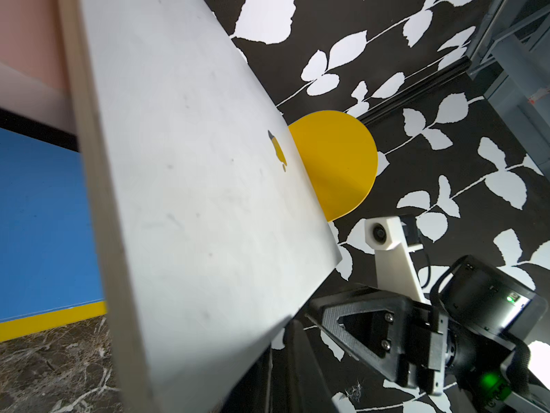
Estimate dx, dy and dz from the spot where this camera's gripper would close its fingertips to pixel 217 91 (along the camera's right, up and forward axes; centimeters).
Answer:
(-2.8, 9.9, 1.1)

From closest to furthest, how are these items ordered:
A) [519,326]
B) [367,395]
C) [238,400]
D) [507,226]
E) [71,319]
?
[238,400], [519,326], [71,319], [507,226], [367,395]

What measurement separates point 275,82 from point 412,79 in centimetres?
46.5

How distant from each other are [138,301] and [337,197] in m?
0.397

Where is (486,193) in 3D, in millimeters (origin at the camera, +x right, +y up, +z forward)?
(580, 35, 625)

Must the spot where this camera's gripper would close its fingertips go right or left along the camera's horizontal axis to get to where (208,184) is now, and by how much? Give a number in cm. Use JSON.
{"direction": "left", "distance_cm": 2.1}

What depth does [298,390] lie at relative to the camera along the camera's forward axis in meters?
0.062

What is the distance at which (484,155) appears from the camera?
637mm

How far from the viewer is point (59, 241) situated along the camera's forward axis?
27.6 centimetres

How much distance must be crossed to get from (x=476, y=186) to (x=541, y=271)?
23.3 cm

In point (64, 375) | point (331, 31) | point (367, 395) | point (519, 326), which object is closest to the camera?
point (519, 326)

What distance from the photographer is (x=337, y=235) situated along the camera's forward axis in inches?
29.92

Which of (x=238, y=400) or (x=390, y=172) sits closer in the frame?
(x=238, y=400)

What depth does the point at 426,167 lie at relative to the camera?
2.260ft

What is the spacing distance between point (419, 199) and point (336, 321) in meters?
0.632

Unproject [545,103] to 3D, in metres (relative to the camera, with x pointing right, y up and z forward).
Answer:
(2.138, 0.763, 1.780)

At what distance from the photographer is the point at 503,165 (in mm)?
619

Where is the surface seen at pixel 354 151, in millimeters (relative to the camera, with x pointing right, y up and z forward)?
(143, 93, 414)

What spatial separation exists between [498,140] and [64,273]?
37.98 inches

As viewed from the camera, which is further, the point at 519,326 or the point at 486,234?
the point at 486,234

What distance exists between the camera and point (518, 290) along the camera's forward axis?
202 millimetres

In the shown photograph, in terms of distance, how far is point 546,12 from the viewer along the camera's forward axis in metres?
1.793

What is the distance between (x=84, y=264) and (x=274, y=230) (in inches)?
11.81

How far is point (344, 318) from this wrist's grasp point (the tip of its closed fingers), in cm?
13.0

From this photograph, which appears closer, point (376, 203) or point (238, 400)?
point (238, 400)

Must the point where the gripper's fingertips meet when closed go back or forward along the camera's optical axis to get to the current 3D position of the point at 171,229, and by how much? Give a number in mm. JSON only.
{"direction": "back", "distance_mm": 44}

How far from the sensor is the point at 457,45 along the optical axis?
61.0 centimetres
